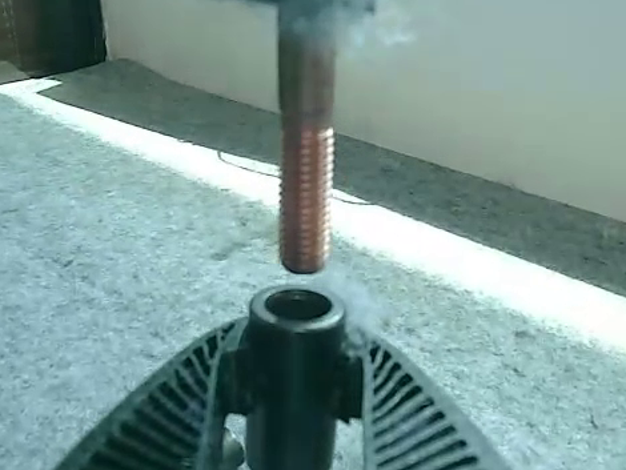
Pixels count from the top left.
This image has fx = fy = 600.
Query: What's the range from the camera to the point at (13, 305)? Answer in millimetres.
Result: 346
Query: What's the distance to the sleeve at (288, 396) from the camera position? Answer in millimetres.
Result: 113
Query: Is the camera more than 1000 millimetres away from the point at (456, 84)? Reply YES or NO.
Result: NO.
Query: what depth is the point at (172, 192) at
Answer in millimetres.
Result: 467
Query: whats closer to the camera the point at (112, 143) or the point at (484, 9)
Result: point at (484, 9)
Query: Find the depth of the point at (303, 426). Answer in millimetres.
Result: 116
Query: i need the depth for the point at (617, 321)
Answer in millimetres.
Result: 349
